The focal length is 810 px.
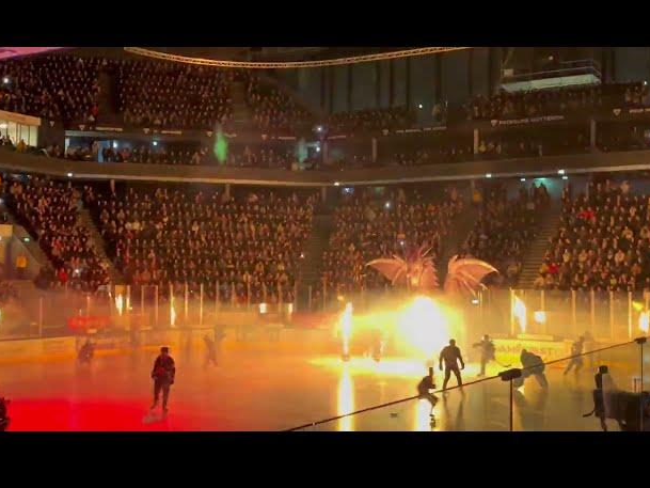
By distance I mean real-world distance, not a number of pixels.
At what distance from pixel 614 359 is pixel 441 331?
15.8 meters

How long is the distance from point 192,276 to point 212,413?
18.1m

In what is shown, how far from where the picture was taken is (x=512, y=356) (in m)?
24.6

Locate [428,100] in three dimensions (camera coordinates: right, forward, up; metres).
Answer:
(5.91, 46.39, 8.16)

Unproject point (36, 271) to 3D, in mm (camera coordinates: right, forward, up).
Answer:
(-11076, 31208, -1066)

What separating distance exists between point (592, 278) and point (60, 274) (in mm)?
18971

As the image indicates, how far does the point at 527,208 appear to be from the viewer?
1353 inches

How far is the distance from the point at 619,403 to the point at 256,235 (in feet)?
90.5

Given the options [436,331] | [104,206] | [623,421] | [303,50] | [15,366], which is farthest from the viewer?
[303,50]

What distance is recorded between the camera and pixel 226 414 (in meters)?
15.7

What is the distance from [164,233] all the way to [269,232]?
5.14 meters

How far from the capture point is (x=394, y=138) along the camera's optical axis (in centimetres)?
4333

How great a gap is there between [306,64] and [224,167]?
716 centimetres

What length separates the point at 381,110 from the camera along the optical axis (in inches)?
1782

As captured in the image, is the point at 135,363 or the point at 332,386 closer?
the point at 332,386

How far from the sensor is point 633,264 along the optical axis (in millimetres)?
26830

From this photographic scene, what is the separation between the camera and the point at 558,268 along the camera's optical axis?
28.7 meters

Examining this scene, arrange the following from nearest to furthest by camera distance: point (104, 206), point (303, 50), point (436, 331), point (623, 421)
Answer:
point (623, 421) → point (436, 331) → point (104, 206) → point (303, 50)

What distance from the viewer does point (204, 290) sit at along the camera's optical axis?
31000 mm

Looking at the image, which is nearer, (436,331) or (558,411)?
(558,411)

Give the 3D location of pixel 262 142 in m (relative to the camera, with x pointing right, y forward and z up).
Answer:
(-3.48, 44.92, 5.61)

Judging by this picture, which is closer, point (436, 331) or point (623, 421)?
point (623, 421)

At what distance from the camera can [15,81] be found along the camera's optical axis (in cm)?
3756
